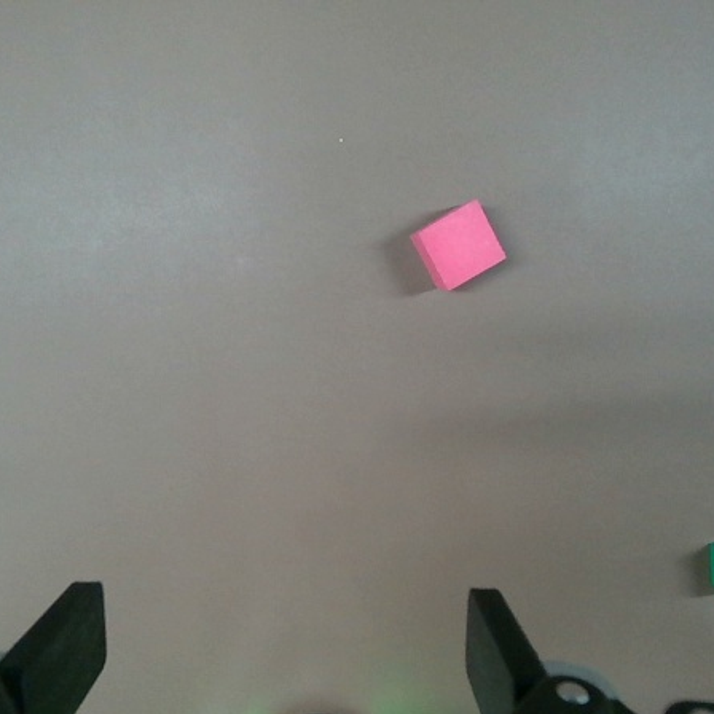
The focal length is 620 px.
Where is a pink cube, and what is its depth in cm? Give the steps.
Pixel: (459, 246)
Edges: (426, 264), (492, 228)
Apparent size = sqrt((492 - 426)^2 + (264 - 228)^2) = 75 px
Real size: about 6.5 cm
Distance from the camera = focal length * real size / apparent size = 620 * 6.5 / 75 = 53.7 cm
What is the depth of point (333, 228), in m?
0.604
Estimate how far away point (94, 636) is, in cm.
14.6
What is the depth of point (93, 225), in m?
0.608
